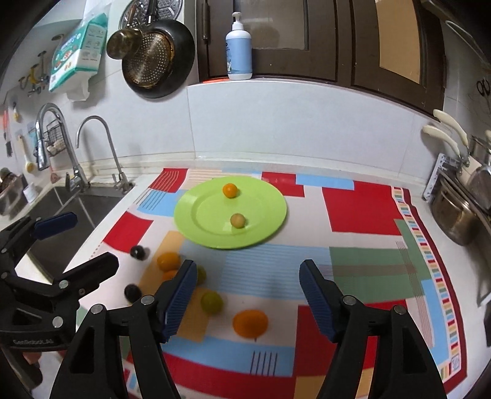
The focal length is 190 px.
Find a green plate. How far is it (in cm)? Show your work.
Location: (196, 227)
Edges: (173, 218), (287, 207)
Apparent size = sqrt((287 - 173)^2 + (218 - 207)^2) = 115 px
Real size: about 21.4 cm
Depth = focal length * real size / apparent size = 190 * 21.4 / 115 = 35.4 cm
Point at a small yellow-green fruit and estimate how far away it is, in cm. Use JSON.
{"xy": [237, 220], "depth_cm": 32.3}
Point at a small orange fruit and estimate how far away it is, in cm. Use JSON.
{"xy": [230, 190], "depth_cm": 38.9}
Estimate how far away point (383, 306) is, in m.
0.199
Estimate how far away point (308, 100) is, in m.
0.354
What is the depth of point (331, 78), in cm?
35.4
